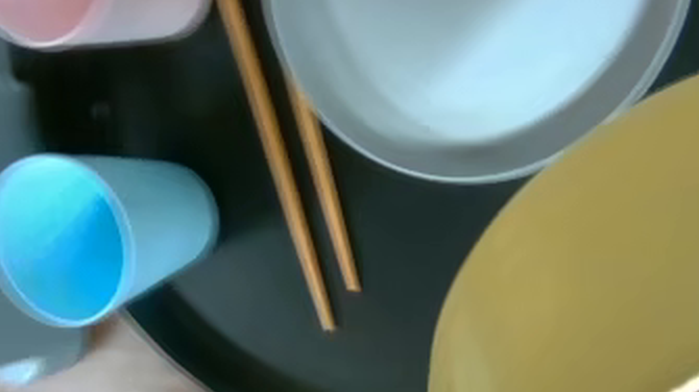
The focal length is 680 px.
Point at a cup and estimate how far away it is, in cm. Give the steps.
Position in the image: (51, 230)
Edges: (96, 319), (103, 157)
Size in pixels = √((103 − 96)² + (319 − 157)²) = 162 px
Physical size ≈ 7.2 cm
Depth = focal length × physical size ÷ size in pixels = 680 × 7.2 ÷ 162 = 30.2 cm
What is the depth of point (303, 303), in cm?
36.4
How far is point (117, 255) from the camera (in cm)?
35.0
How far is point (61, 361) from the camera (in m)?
0.40
